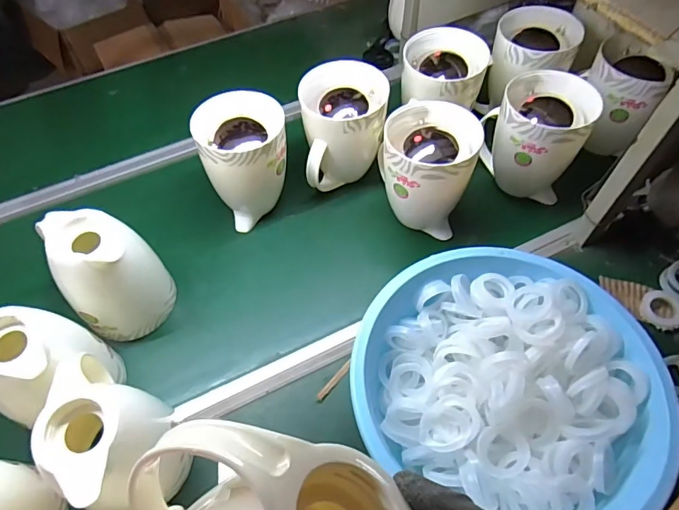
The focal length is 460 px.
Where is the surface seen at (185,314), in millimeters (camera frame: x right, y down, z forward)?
(-263, 101, 781)

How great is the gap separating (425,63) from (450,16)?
0.244m

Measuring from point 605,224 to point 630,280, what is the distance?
0.389 feet

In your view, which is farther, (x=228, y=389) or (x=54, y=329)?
(x=228, y=389)

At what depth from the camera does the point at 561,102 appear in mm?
798

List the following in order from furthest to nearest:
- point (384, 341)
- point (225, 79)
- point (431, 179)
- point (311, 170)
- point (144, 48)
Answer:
point (144, 48) → point (225, 79) → point (311, 170) → point (431, 179) → point (384, 341)

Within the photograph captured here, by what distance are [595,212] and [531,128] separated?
17.4 cm

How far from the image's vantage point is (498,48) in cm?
90.7

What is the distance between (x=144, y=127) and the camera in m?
1.143

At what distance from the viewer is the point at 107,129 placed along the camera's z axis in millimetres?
1114

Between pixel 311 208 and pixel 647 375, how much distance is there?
0.585m

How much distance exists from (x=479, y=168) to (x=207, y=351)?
2.046 feet

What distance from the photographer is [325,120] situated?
2.608 feet

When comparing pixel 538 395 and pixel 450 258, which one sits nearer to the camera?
pixel 538 395

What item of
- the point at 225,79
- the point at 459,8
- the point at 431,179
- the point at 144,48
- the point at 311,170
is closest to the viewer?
the point at 431,179

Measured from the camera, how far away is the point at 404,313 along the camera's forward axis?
655 millimetres

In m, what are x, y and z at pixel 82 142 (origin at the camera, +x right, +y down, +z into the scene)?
(-0.618, -0.271, 1.097)

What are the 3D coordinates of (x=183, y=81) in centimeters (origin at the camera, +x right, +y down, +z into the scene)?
(-39.2, -43.6, 115.9)

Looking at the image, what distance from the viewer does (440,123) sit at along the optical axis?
77.9 cm

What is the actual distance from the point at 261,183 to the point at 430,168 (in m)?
0.283

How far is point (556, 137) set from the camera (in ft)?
2.481

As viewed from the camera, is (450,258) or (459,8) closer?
(450,258)

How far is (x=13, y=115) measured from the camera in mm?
1053
